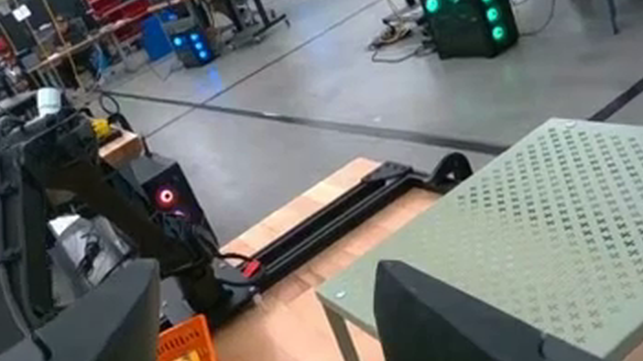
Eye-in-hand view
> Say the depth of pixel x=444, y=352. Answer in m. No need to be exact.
0.09
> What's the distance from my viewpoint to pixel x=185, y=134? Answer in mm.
4620
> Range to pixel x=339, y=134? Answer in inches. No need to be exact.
138
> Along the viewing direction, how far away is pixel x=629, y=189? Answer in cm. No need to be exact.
51
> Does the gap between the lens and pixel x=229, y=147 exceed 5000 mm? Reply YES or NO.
NO
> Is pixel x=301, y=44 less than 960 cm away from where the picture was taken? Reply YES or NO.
YES
